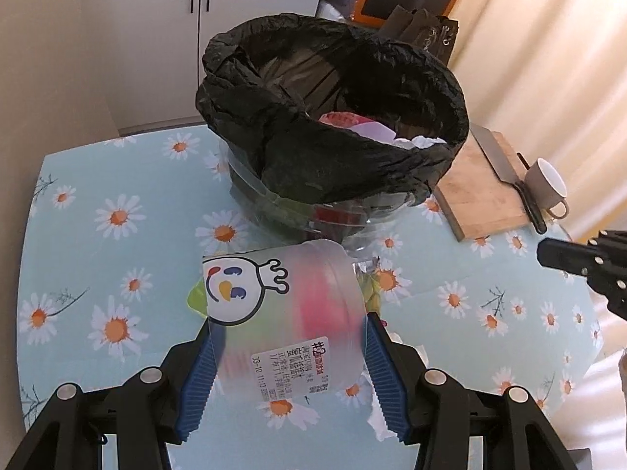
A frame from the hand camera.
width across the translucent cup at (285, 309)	5.9 cm
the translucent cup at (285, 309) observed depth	11.0 cm
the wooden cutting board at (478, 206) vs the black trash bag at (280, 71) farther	The wooden cutting board
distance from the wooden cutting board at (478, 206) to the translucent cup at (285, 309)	45.0 cm
